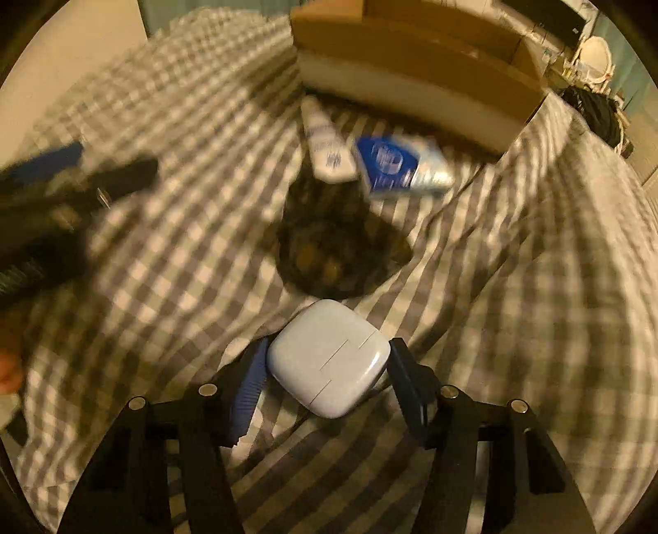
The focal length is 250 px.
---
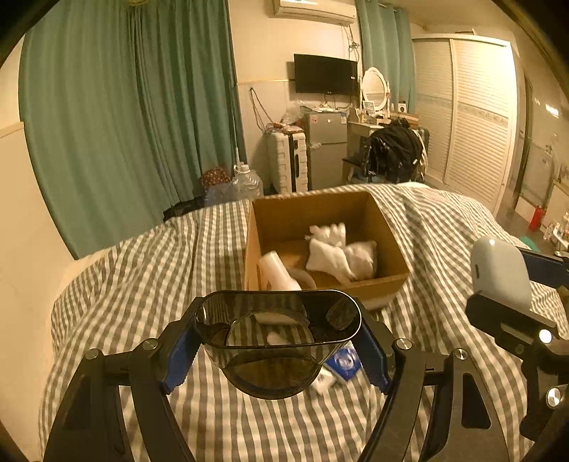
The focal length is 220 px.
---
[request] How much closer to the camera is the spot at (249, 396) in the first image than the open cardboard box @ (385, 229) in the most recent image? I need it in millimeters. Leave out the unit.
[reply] 239
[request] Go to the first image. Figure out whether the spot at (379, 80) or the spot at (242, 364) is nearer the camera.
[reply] spot at (242, 364)
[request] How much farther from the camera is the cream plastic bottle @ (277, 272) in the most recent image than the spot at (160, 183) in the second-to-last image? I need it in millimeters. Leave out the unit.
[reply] 200
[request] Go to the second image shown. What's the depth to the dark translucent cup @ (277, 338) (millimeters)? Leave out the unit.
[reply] 296
